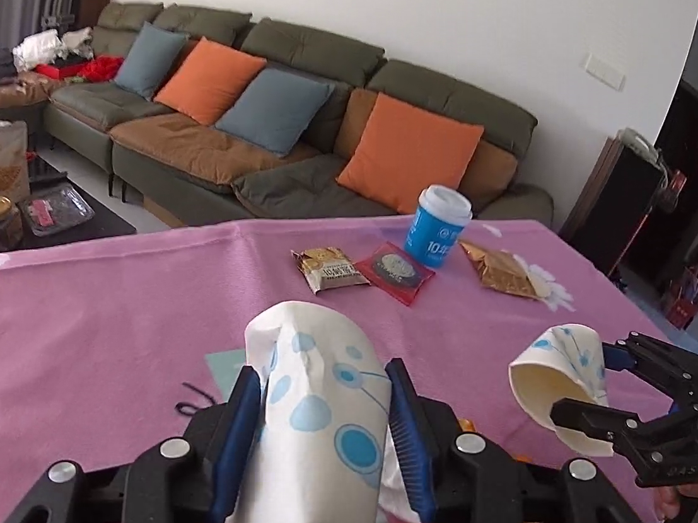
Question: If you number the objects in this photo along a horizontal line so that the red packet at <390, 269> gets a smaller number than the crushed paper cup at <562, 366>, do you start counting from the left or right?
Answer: left

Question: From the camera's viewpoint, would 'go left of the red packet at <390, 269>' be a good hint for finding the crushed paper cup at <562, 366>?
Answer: no

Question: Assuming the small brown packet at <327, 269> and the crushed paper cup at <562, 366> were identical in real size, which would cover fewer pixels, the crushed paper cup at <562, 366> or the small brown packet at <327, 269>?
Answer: the small brown packet

